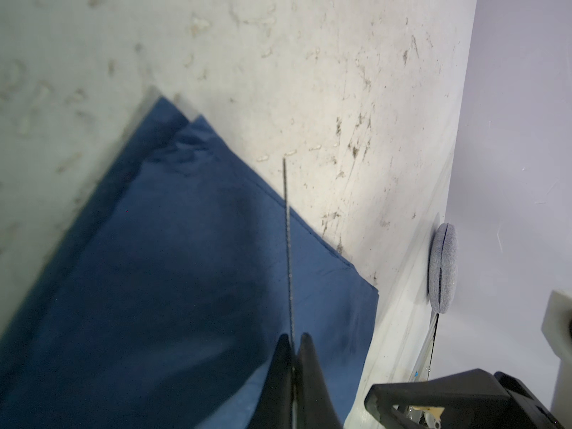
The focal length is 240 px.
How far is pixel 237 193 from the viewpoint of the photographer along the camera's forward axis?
7.7cm

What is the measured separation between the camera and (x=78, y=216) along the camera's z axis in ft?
0.171

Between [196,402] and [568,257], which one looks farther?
[568,257]

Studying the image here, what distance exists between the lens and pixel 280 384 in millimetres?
69

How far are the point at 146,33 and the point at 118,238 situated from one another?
43mm

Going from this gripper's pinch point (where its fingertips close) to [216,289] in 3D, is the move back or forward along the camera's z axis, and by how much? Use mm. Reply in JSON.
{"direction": "back", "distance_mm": 17}

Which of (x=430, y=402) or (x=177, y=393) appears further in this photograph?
(x=430, y=402)

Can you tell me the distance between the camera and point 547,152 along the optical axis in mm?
339

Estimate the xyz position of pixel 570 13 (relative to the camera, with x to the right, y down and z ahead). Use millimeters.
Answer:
(360, -237, 285)

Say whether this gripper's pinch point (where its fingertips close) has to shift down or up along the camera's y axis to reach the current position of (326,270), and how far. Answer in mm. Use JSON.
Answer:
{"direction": "up", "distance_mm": 23}

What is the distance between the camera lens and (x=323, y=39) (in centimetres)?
9.8

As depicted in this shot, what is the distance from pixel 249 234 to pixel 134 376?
46 millimetres

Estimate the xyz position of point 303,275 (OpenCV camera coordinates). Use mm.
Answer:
(8, 26, 111)

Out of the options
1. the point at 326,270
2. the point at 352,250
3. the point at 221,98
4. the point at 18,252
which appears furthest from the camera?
the point at 352,250

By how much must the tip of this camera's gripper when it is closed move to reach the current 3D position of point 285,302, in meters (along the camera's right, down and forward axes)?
(-0.004, -0.014, 0.011)

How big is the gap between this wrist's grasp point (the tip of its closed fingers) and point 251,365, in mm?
17

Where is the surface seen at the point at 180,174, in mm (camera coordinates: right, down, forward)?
(-26, -9, 62)

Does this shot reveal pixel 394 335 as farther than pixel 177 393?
Yes

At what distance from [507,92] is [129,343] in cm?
50.6

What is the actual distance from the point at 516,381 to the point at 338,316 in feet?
0.426

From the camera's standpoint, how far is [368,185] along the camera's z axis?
0.154 m

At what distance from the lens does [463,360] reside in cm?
54.6

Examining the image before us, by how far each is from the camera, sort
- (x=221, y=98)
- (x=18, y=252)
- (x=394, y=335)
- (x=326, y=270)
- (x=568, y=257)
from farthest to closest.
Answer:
(x=568, y=257)
(x=394, y=335)
(x=326, y=270)
(x=221, y=98)
(x=18, y=252)

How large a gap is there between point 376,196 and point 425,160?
0.409ft

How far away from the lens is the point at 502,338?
47.2cm

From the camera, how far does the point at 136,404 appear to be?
65 millimetres

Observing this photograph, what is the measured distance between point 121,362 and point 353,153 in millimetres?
124
